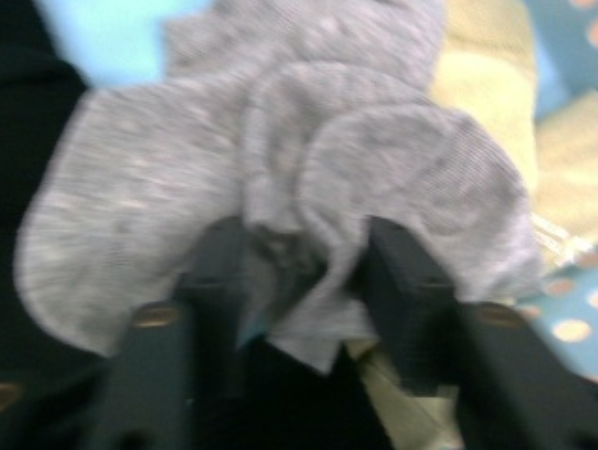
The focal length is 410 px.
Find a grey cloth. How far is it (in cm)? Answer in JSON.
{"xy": [290, 134], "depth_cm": 9.6}
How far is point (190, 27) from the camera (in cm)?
12.0
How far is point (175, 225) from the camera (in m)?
0.094
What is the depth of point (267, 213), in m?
0.091
